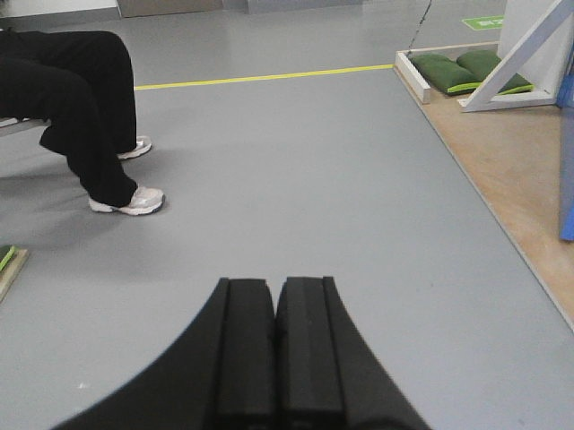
Next: the point at (x=75, y=133) or the point at (x=474, y=173), which is closer to the camera?
Going with the point at (x=75, y=133).
How much distance separates the camera from the point at (x=195, y=305)?
I'd estimate 1.25 m.
i need the depth for the point at (x=510, y=242)
Roughly 1.35 m from the viewpoint.
What's the depth to the point at (x=70, y=120)?
Its depth is about 1.36 m.
For this image, determine the depth of the point at (x=21, y=200).
Somewhere near 1.77 m.
Give me the range from the camera to the point at (x=317, y=229).
About 1.48 m from the camera.
